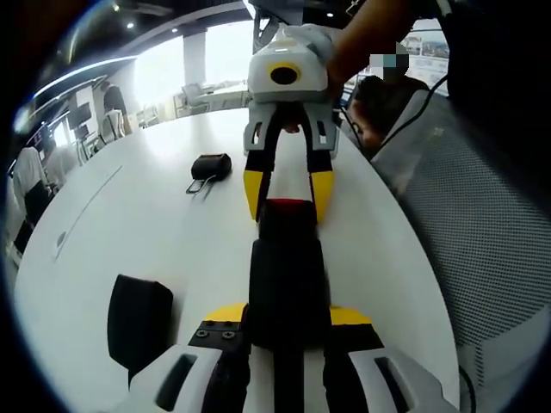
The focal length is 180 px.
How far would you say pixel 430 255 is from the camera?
16.6 cm

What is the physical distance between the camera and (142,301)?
0.290ft

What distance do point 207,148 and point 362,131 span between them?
0.812 metres

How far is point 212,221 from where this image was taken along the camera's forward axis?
0.184 metres

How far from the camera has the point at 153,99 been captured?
257.9 centimetres

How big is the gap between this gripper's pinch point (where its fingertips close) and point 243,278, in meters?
0.045

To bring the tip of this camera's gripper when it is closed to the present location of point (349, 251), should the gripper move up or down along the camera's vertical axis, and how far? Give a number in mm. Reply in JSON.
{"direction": "up", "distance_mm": 29}

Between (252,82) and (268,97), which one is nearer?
(252,82)

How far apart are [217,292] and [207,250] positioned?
0.045 metres

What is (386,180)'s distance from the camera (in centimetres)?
26.6

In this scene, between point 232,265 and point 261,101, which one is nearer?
point 232,265

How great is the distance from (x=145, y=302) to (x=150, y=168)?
30.7 cm

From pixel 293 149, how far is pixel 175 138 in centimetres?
33.7

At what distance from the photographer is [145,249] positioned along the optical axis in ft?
0.500

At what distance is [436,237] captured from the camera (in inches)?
6.44

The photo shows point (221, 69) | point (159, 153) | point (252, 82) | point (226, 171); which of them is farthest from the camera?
point (221, 69)

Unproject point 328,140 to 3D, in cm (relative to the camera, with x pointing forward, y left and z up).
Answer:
(16.6, -4.5, 7.9)

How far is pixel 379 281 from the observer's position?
13.7 centimetres

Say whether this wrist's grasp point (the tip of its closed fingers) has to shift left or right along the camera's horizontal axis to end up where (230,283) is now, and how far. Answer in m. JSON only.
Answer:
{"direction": "left", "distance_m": 0.047}

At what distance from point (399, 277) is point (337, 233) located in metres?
0.076

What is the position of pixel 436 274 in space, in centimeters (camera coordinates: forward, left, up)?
(15.2, -18.0, -6.4)

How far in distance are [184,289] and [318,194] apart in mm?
146

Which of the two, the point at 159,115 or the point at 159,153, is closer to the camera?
the point at 159,153

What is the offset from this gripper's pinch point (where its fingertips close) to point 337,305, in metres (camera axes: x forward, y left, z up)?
(0.009, -0.037, -0.007)

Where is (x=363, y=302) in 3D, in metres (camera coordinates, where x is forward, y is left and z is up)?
(0.125, -0.064, -0.066)

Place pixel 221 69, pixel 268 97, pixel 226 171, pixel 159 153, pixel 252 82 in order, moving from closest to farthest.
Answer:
pixel 252 82 < pixel 268 97 < pixel 226 171 < pixel 159 153 < pixel 221 69

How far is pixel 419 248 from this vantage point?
160 mm
